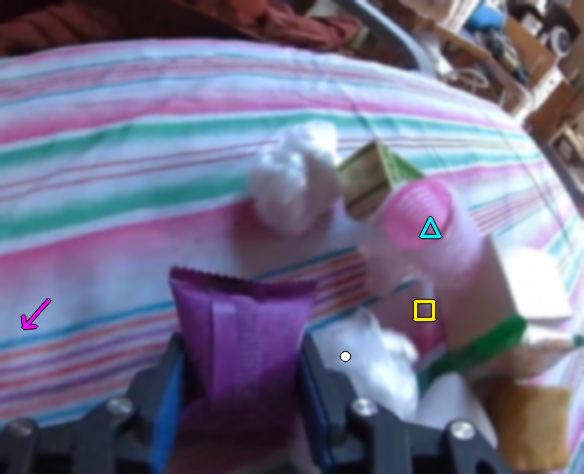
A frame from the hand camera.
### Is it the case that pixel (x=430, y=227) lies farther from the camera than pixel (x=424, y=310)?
No

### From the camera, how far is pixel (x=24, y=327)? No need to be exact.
94 mm or so.

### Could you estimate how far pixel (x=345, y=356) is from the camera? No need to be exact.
About 115 mm.

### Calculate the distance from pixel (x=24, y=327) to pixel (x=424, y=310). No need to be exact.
My estimate is 200 mm.

